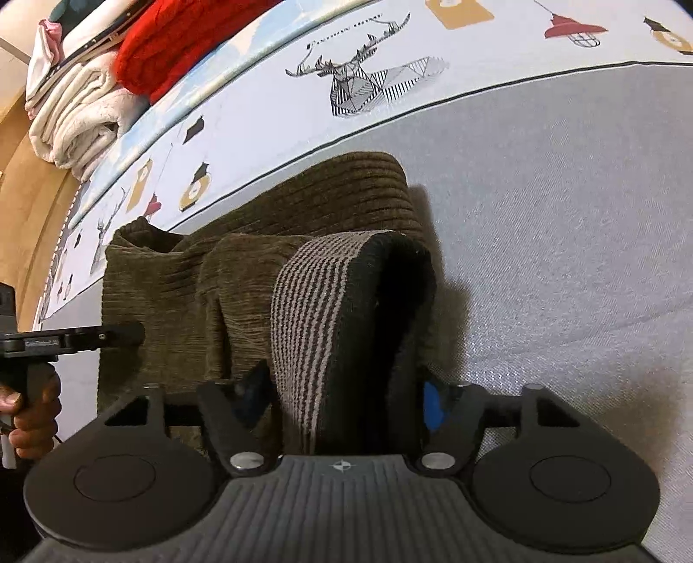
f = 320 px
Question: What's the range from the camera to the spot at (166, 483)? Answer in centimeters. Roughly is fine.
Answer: 5 centimeters

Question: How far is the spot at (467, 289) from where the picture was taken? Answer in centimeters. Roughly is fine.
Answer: 18 centimeters

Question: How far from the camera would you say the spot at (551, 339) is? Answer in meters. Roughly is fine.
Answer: 0.15 meters

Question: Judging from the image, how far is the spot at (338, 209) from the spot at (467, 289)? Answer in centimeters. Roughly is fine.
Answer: 9 centimeters

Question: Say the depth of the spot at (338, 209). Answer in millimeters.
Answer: 168 millimeters

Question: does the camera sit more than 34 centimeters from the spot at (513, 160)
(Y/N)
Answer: N

